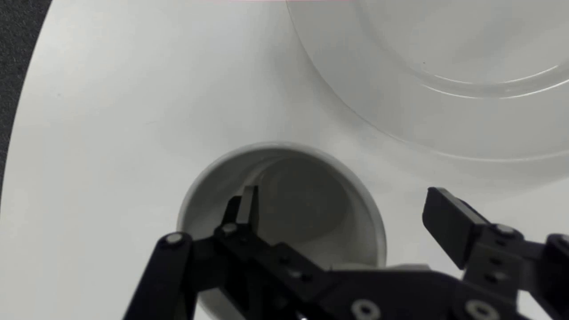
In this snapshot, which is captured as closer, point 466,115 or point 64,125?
point 466,115

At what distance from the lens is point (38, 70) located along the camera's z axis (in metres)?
0.256

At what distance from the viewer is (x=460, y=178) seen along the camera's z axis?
20.9 cm

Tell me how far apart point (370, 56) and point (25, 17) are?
1367mm

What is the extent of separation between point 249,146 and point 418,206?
0.126 m

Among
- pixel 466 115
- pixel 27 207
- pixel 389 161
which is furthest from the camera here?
pixel 27 207

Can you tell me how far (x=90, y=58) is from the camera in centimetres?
24.7

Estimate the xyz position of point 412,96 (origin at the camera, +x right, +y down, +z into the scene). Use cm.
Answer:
(8.3, -3.9, 19.0)

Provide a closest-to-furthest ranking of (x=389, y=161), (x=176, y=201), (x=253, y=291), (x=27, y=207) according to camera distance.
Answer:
(x=253, y=291), (x=389, y=161), (x=176, y=201), (x=27, y=207)

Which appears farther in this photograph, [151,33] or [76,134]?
[76,134]

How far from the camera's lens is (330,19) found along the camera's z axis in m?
0.192

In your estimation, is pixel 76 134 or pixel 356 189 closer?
pixel 356 189

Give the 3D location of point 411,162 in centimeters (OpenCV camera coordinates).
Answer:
(9.2, 0.2, 21.3)

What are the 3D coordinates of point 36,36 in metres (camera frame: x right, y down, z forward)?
(-0.857, -0.433, 1.073)

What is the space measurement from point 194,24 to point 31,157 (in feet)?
0.616

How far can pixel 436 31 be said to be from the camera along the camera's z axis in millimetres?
193

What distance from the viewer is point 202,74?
9.14 inches

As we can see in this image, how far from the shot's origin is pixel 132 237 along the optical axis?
0.261 m

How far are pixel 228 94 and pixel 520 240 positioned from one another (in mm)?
191

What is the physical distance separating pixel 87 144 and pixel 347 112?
0.215 m

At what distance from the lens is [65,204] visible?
268 mm

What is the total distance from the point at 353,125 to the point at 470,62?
0.265ft

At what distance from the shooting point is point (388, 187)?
0.715 feet
